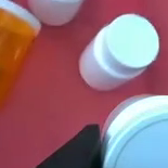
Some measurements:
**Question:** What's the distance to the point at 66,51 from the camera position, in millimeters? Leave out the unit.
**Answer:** 287

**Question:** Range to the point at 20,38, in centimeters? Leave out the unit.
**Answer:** 24.5

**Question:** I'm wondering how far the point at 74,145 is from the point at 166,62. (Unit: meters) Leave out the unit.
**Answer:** 0.210

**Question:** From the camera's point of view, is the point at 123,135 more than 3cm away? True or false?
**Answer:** true

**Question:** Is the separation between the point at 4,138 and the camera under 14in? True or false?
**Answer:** true

